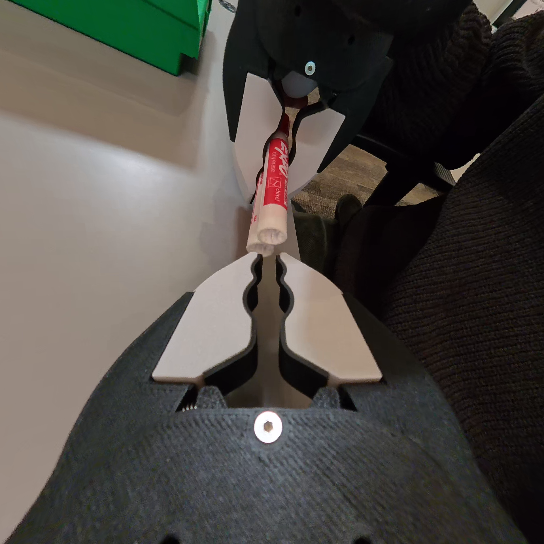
Q: checking depth order, pixel column 519, row 374 or pixel column 316, row 389 nearer the camera?
A: Pixel column 316, row 389.
Q: Compute the depth of pixel column 470, row 26 in camera coordinates. No need to be exact. Spell it out.
A: Twenty centimetres.
Q: Which one's further back, pixel column 310, row 76 or pixel column 212, row 119?
A: Pixel column 212, row 119.
Q: Pixel column 482, row 119 is how far from pixel column 212, row 119? No need to be exact. Spell it out.
A: Thirty centimetres.
Q: Depth-wise, how much farther is pixel column 482, row 119 than pixel column 421, row 330? No need to be exact. Spell it out.
A: Six centimetres.
